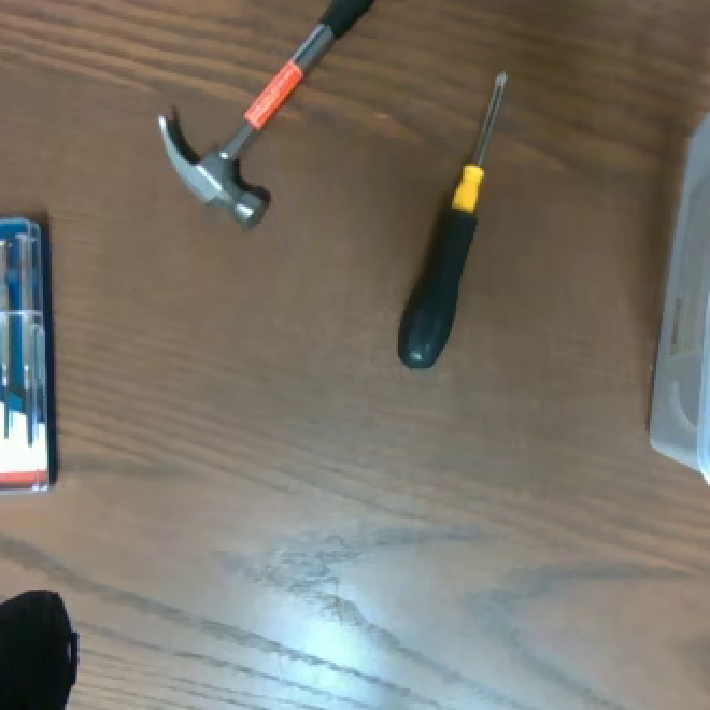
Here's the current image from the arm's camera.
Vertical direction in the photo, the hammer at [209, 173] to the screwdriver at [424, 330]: down.
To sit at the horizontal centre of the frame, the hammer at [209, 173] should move right.
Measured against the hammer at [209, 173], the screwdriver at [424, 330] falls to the right in the image.
